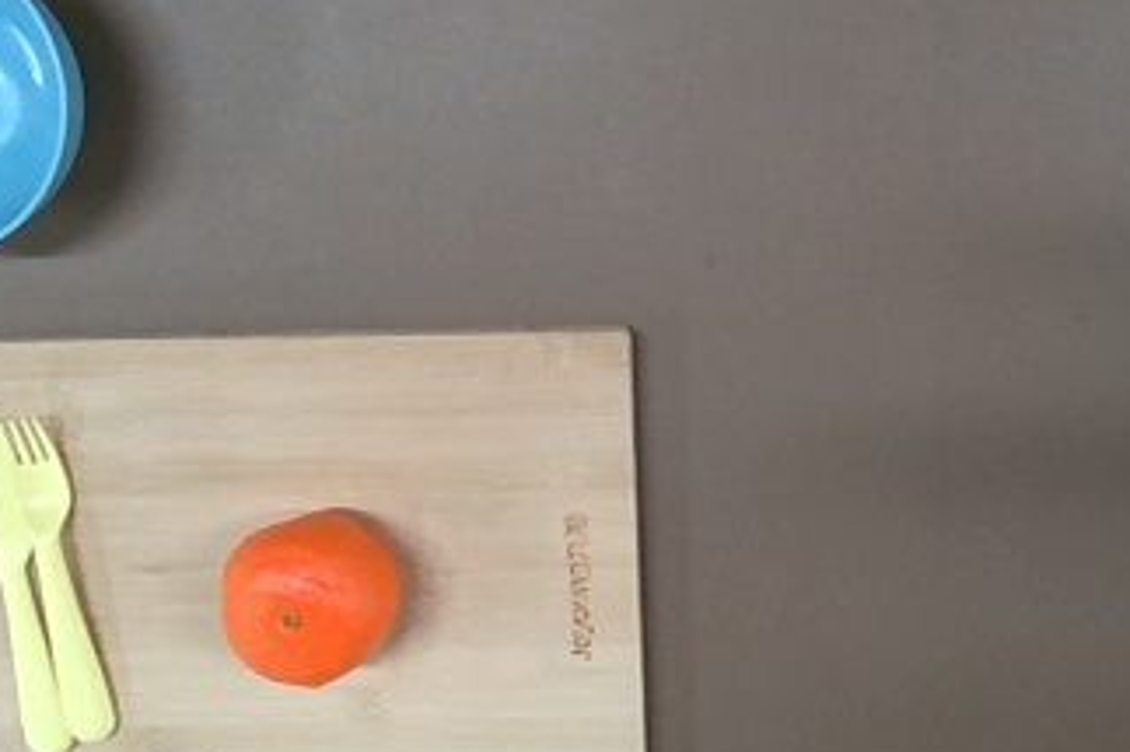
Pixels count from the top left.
For a 11 centimeters opening, is the orange at x=309, y=585 narrow enough? -> yes
How far from the camera would you say the orange at x=309, y=585 is in centimeters? -> Somewhere near 56.7 centimeters.
